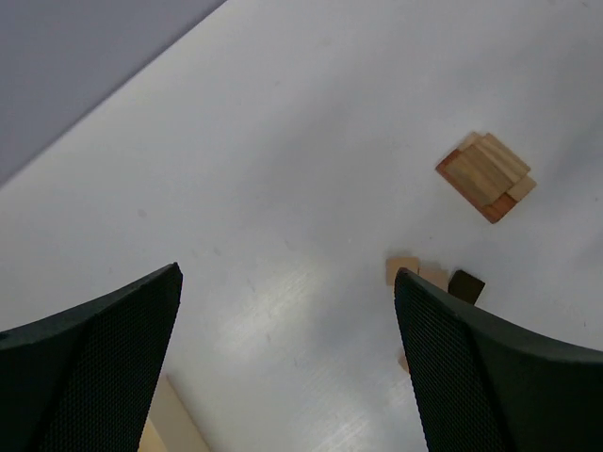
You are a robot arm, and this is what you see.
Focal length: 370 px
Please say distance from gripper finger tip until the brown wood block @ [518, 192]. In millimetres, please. 352 millimetres
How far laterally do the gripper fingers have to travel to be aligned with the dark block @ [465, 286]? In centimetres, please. Right 18.0 centimetres
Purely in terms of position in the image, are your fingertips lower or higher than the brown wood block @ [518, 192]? Lower
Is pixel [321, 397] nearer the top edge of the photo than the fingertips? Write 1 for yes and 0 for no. 0
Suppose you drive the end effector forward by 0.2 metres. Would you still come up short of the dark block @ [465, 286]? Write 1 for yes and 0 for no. 0
